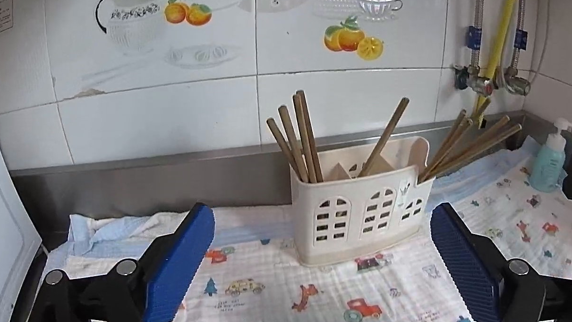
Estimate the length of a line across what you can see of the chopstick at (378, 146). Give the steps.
Actual size ≈ 9.9 cm
Opposite edges: (361, 177), (407, 98)
Size in the image = √((407 - 361)² + (177 - 98)²) = 91 px
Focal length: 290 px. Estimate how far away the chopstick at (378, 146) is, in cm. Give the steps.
Depth = focal length × actual size / size in the image = 290 × 9.9 / 91 = 31.5 cm
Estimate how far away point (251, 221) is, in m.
0.423
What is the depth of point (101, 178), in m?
0.350
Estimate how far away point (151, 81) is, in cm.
35.3
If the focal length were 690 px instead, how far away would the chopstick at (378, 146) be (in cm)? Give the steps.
Depth = focal length × actual size / size in the image = 690 × 9.9 / 91 = 75.1 cm
